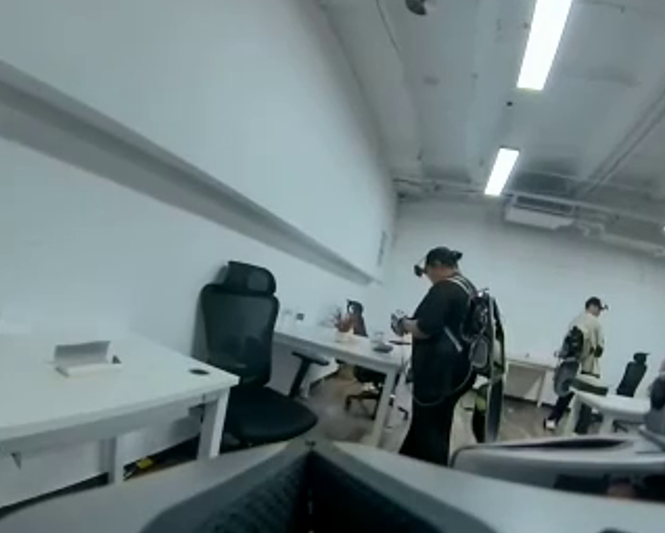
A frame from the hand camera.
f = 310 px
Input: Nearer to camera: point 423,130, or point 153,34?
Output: point 153,34
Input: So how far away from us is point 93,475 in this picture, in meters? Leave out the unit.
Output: 0.95
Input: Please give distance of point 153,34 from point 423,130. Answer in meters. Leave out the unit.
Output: 3.30
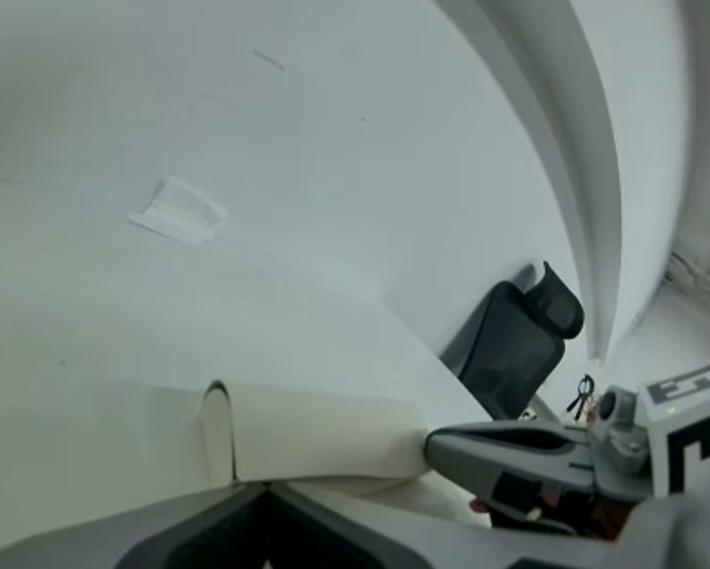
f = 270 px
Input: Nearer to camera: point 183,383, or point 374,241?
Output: point 183,383
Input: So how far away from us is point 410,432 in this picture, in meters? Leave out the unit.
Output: 0.16
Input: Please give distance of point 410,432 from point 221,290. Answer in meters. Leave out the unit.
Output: 0.23
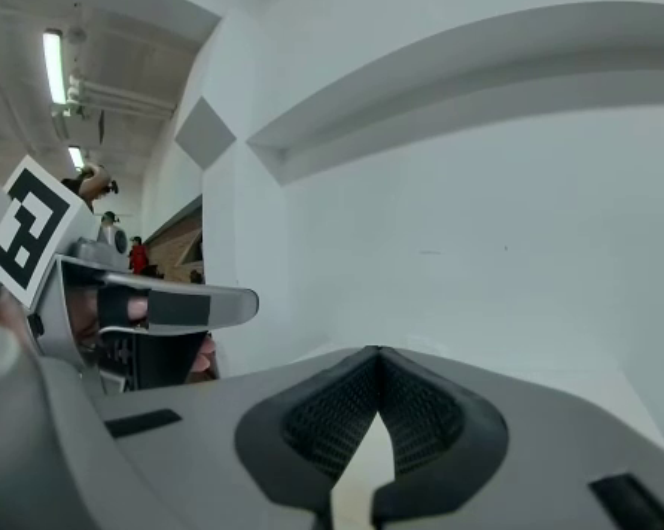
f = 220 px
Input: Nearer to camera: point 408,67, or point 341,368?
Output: point 341,368
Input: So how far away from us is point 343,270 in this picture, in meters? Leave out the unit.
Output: 0.69
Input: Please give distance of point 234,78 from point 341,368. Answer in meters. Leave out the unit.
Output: 1.04
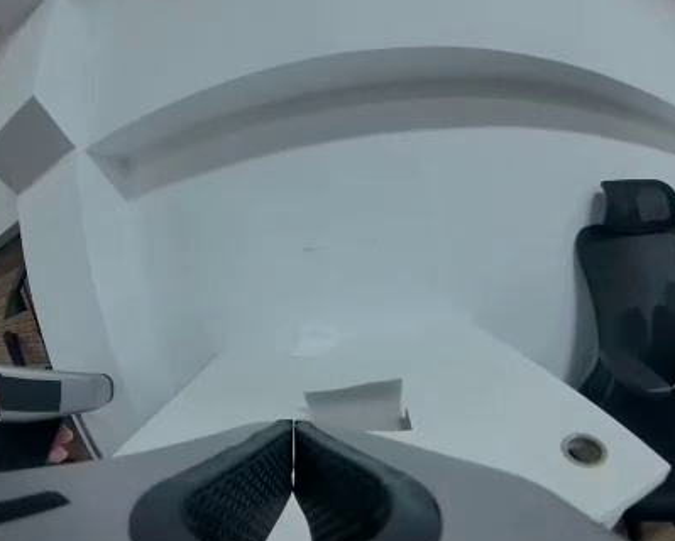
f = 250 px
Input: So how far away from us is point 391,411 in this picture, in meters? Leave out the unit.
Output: 0.38
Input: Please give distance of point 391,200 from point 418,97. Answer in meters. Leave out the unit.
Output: 0.32
